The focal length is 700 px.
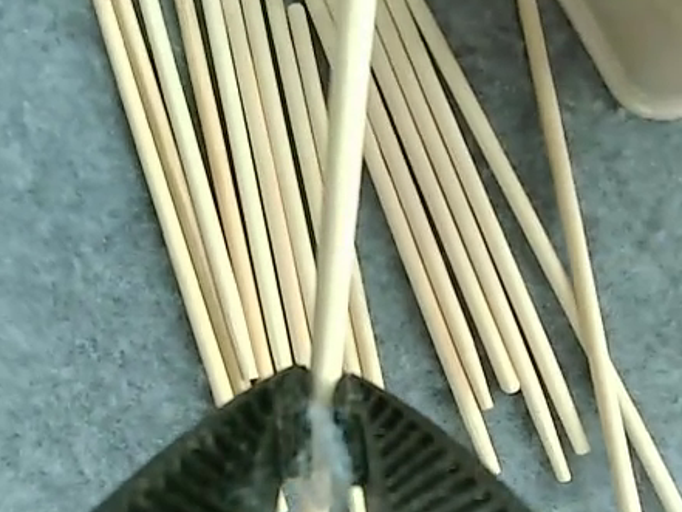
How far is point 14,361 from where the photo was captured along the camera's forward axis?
0.674 ft

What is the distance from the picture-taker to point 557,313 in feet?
0.697

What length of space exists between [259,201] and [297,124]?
2.7 centimetres

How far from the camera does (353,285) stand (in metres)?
0.208

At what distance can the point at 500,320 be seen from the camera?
0.682 ft

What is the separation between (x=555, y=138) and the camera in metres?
0.213

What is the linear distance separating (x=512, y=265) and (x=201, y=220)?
94 mm

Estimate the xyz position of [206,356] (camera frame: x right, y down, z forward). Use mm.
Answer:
(-39, 29, 204)

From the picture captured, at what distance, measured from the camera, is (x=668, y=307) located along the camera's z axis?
0.213 meters

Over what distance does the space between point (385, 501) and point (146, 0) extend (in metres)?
0.176

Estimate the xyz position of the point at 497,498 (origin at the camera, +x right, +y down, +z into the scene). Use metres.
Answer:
(0.021, 0.032, 0.092)

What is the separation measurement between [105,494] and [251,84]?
0.418ft

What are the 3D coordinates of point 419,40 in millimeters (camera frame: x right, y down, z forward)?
(25, -67, 216)

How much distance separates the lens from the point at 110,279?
20.9cm

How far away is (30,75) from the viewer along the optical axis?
0.708ft

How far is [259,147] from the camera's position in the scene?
21.1 cm

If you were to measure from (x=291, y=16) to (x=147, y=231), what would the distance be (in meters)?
0.080
